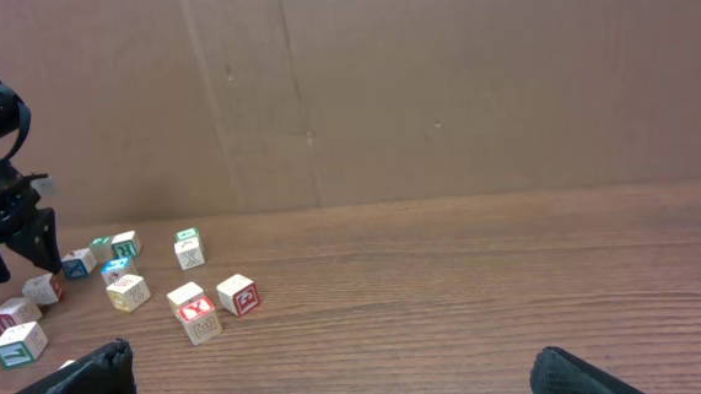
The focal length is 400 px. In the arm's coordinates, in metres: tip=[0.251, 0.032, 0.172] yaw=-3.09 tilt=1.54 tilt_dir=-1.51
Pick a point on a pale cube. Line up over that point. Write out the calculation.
Pale cube: at (238, 295)
Where the gripper would land: below the picture
Gap right in the picture ≈ -0.137 m
Gap up in the picture ≈ 0.264 m
Picture right, in the arm's axes = (cos(yaw), sin(yaw)) = (cos(-3.09), sin(-3.09)) = (-0.999, -0.052)
Picture up, in the arm's axes = (-sin(yaw), cos(yaw)) = (0.052, -0.999)
Move = gap right × picture right + gap up × picture up = -0.137 × (-0.999, -0.052) + 0.264 × (0.052, -0.999) = (0.151, -0.257) m
Goal = tip + move = (0.251, 0.032) + (0.151, -0.257) = (0.402, -0.225) m
Distance to move = √(0.151² + (-0.257)²) = 0.298 m
Lined up to begin with (within 0.02 m)? 0.298 ≥ 0.02, so no
